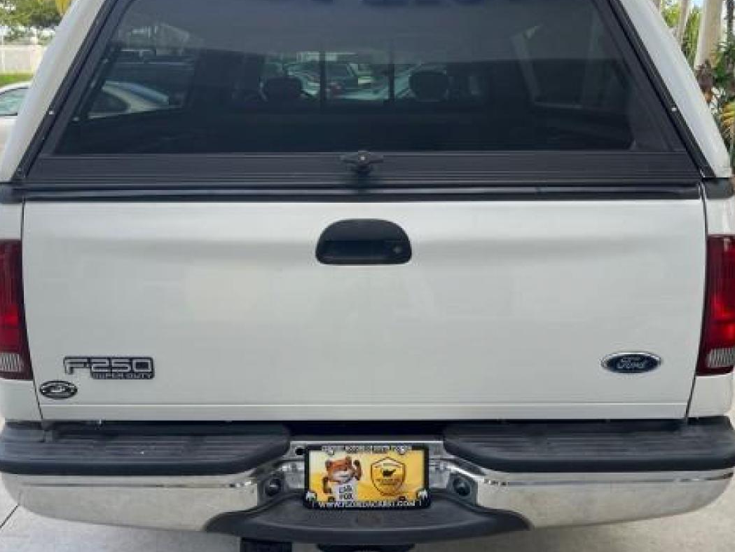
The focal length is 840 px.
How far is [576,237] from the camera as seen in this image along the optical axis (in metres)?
2.20

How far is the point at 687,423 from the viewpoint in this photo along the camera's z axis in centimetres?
240

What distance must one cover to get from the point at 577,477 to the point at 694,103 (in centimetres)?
107

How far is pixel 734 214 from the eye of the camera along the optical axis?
226 cm

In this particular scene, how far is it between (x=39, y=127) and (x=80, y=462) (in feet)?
3.00

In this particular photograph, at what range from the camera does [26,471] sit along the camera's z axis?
7.45 feet

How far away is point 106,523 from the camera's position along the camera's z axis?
7.73 ft

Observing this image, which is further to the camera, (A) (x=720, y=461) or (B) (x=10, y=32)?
(B) (x=10, y=32)

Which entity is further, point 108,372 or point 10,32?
point 10,32

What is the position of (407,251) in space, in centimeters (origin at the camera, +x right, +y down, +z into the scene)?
(10, -7, 222)

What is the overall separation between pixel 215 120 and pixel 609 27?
115cm

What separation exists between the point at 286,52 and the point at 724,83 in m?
11.6

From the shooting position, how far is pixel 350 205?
221 cm

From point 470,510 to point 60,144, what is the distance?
151cm

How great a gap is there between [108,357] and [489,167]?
1147 mm

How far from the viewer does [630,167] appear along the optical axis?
225 centimetres

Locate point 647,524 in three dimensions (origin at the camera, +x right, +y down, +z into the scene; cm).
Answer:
(112, 99, 340)

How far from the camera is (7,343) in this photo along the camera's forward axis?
2.28 meters

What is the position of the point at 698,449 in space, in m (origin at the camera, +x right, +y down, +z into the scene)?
(0.90, 0.47, 2.30)

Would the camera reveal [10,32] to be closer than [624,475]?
No

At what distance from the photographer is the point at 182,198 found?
86.7 inches
